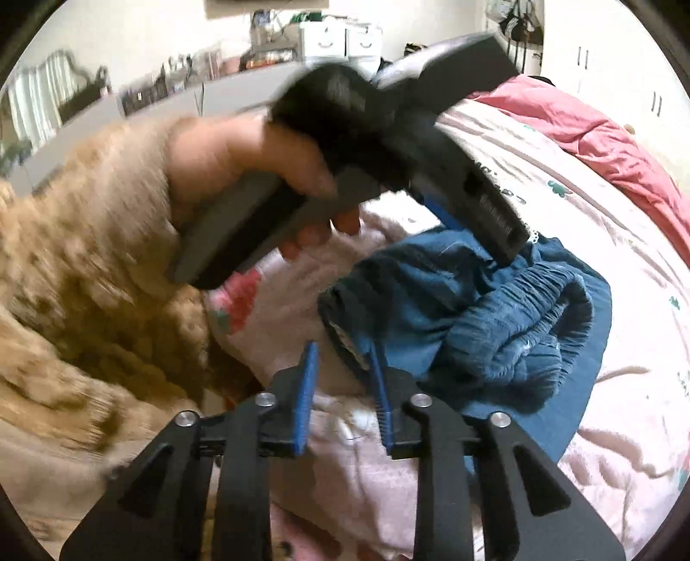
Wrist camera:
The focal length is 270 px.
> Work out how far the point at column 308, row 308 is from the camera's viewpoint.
Approximately 19.8 centimeters
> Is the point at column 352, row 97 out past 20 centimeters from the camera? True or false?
False
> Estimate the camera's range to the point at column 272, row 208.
Approximately 11.5 centimeters
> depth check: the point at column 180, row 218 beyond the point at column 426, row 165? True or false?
True
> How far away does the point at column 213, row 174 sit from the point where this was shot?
Approximately 9.8 centimeters
